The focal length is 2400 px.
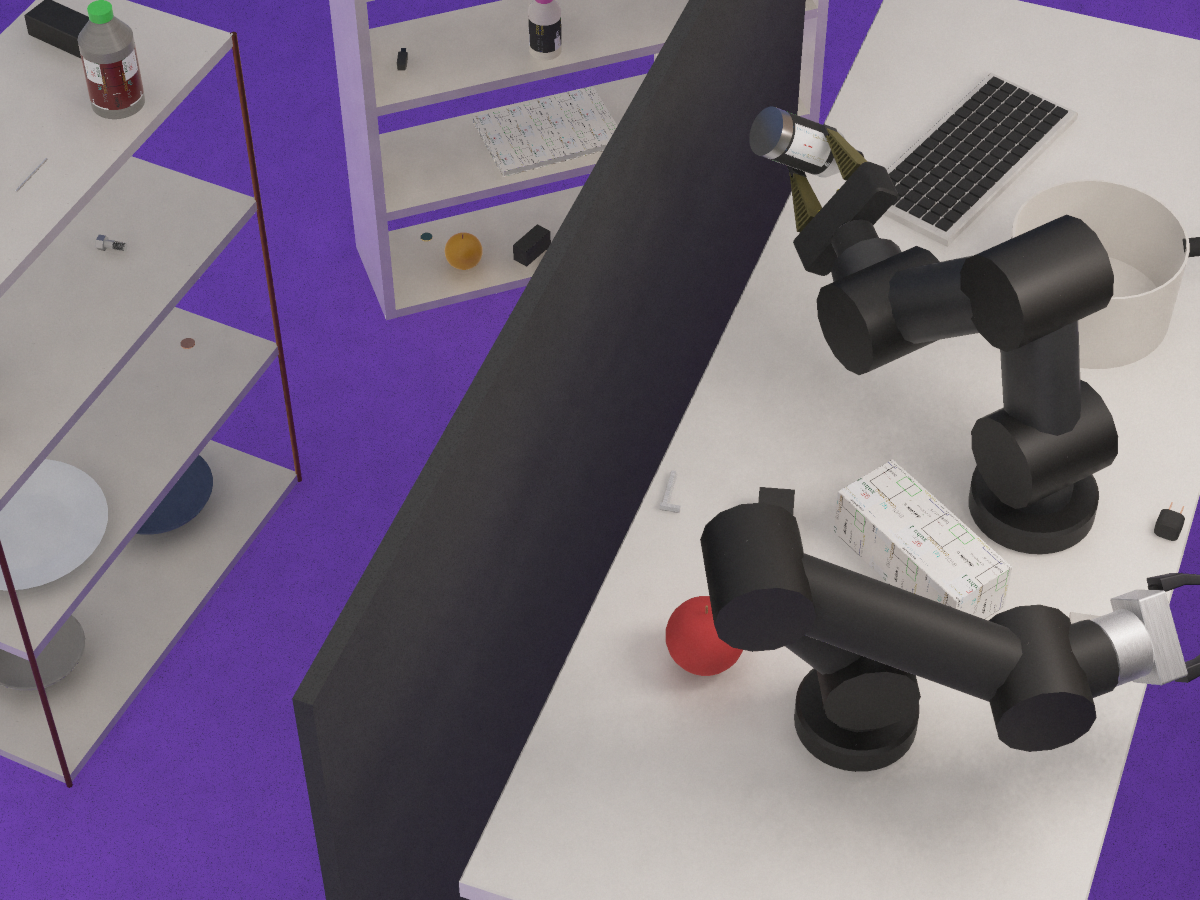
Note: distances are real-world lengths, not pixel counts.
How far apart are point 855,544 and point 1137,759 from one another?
1.038 meters

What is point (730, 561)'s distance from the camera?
2.202m

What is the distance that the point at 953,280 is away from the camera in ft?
8.079

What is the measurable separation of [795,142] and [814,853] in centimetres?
81.7

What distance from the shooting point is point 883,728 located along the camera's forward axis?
2.382 metres

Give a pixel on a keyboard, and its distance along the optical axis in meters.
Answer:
[973,157], 2.981 meters

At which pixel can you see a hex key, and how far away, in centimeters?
[668, 495], 262.3 centimeters

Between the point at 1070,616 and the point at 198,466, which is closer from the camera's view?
the point at 1070,616

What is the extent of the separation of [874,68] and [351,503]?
113.1cm

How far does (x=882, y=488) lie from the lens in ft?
8.365

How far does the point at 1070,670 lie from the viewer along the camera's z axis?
87.50 inches

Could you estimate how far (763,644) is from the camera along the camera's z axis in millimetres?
2231

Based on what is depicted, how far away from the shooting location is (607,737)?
2418 millimetres

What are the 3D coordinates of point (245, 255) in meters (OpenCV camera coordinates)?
(-0.608, -0.334, 4.124)

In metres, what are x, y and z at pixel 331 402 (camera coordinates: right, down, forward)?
(-0.435, -0.077, 3.891)

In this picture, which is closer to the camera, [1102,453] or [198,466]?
[1102,453]

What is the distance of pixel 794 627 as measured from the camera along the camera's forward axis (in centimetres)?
221.6

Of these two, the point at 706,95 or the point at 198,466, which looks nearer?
the point at 706,95

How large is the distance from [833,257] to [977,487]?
0.305 m
